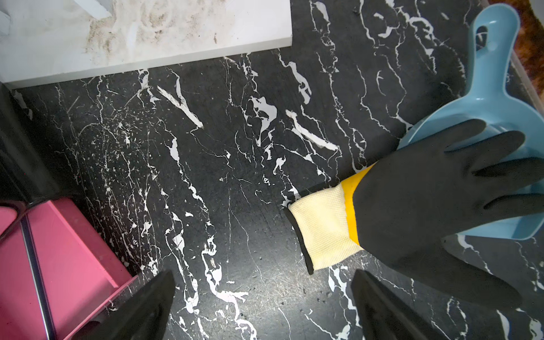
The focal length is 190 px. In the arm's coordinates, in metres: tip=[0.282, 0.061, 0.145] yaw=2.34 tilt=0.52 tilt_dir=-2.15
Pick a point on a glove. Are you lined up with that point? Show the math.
Glove: pixel (411, 206)
Where the gripper would land: (279, 223)
Offset right in the picture: about 0.129 m
Offset up in the picture: about 0.025 m
Picture right, in the arm's axes = (cos(yaw), sin(yaw)) = (cos(2.34), sin(2.34)) = (-0.696, 0.718)
Picture up, in the arm's axes = (-sin(yaw), cos(yaw)) = (-0.718, -0.696)
Move = offset right * picture right + offset up * picture up = 0.129 * (-0.696, 0.718) + 0.025 * (-0.718, -0.696) = (-0.108, 0.075) m
Goal = tip + move = (0.282, 0.061) + (-0.108, 0.075) = (0.174, 0.136) m
Length of the move = sqrt((-0.108)^2 + 0.075^2) = 0.131 m
Lined up (within 0.02 m)? 0.131 >= 0.02, so no
